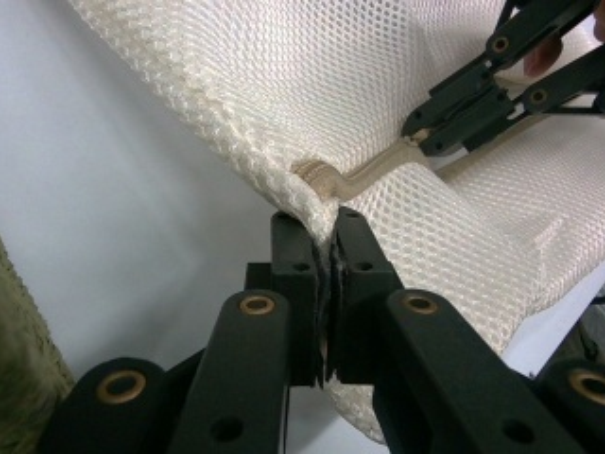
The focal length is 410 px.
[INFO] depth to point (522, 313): 14.0 centimetres
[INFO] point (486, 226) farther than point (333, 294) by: 8.4 centimetres
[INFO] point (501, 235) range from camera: 16.9 centimetres
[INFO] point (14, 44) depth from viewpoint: 15.7 centimetres
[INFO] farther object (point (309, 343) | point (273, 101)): point (273, 101)
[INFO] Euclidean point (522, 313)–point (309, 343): 9.4 centimetres
